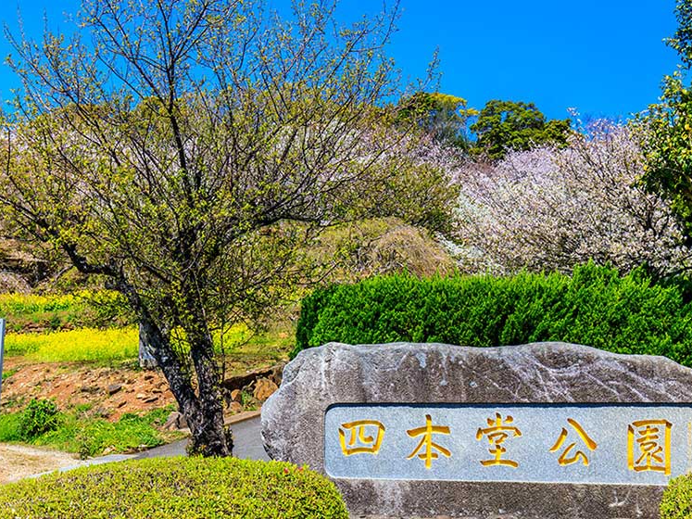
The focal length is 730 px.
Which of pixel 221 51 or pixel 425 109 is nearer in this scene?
pixel 221 51

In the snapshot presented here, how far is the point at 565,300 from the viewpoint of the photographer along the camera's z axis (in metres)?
6.08

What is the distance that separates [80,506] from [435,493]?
9.66 feet

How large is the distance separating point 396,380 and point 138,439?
4.63 m

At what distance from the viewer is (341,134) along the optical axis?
6.57 meters

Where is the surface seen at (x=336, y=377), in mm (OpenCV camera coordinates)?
(-71, 902, 5597)

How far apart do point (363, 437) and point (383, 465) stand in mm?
259

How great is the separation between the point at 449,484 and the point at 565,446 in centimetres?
90

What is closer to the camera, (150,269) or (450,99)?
(150,269)

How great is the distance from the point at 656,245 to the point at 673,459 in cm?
585

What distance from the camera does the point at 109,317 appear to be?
6.79 m

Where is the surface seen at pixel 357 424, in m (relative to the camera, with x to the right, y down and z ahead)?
(0.08, 1.26, 5.59)

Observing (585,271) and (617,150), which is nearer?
(585,271)

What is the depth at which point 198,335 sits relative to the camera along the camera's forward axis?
19.0 feet

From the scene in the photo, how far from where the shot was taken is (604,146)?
1181cm

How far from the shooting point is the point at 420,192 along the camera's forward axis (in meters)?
14.0

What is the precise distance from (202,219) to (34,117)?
1.68 metres

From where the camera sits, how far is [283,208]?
251 inches

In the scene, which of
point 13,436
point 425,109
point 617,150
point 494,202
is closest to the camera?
point 425,109

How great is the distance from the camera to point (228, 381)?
1116 centimetres

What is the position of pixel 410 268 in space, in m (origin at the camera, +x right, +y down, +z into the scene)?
(1.08, 0.15, 12.23)

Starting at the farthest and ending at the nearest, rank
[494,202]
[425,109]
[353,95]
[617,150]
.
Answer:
[494,202] → [617,150] → [425,109] → [353,95]

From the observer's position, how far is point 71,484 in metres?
3.59
